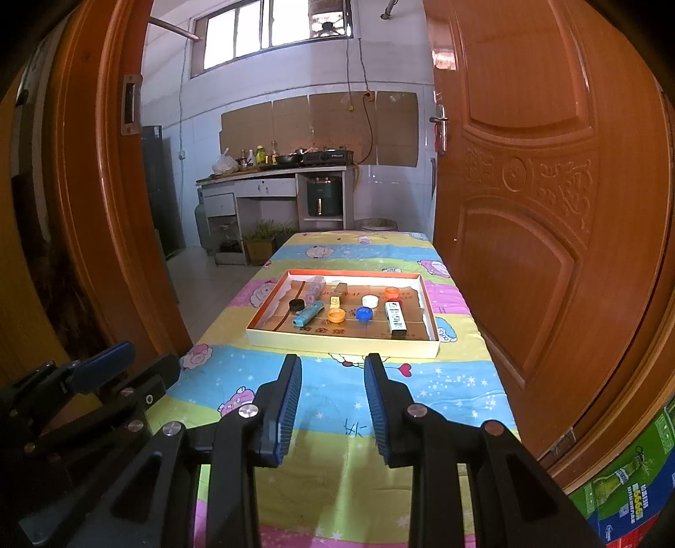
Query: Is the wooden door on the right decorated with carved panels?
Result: Yes, it has carved panels.
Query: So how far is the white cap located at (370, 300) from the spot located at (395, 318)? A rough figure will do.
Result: About 8cm.
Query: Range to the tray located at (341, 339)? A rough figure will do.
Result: Depth: 37cm.
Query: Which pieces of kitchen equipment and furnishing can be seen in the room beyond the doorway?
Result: A counter with drawers, a stove, a pan, some bottles and a dark pot-like appliance on a shelf can be seen.
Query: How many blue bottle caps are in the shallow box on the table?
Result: There is one blue cap in the box.
